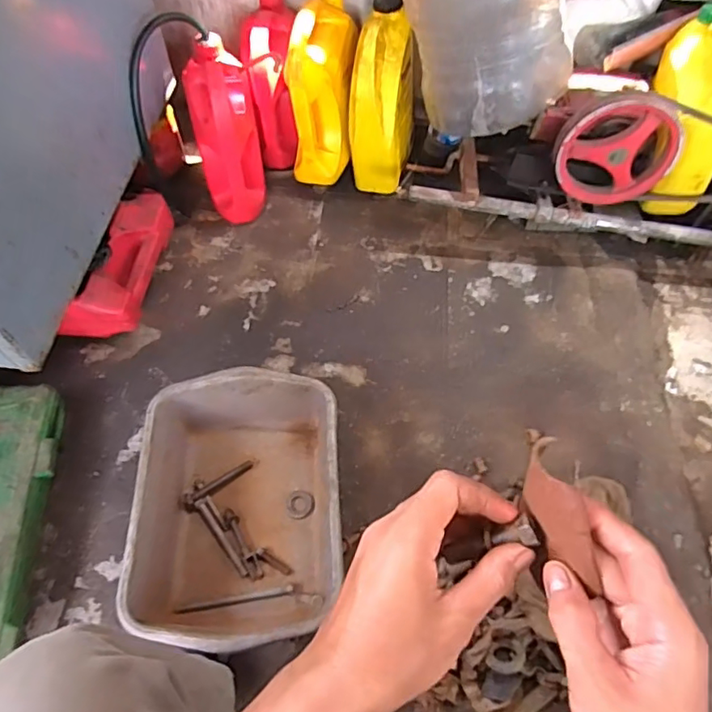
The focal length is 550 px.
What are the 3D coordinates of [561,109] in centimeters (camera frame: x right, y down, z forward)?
(33.7, -40.5, 88.8)

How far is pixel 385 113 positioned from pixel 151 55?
16.28 inches

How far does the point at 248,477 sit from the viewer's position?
0.826m

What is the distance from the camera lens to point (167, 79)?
0.988m

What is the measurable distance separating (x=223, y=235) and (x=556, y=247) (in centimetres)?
66.3

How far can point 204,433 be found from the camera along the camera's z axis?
846 mm

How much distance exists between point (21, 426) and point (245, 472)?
0.335 meters

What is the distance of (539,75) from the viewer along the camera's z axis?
2.816 ft

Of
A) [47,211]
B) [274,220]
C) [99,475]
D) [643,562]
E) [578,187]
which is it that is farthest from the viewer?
[274,220]

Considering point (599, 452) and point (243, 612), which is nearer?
point (243, 612)

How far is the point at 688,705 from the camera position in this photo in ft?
0.811

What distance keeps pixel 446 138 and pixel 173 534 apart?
2.766 ft

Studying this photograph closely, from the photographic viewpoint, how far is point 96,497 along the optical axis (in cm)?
81.8

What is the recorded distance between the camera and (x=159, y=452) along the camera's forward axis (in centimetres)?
75.4

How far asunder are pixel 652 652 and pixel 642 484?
645 millimetres

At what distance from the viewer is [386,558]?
268 millimetres

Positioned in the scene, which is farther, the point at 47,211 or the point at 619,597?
the point at 47,211

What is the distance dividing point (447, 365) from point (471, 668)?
457 mm

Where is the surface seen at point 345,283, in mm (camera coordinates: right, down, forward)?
(-21, -139, 1033)

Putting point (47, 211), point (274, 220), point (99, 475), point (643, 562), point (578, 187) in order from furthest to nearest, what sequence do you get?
point (274, 220)
point (578, 187)
point (99, 475)
point (47, 211)
point (643, 562)

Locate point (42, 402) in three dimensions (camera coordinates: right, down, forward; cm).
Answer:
(-47.4, 6.9, 82.3)

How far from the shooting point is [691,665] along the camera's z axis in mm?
251
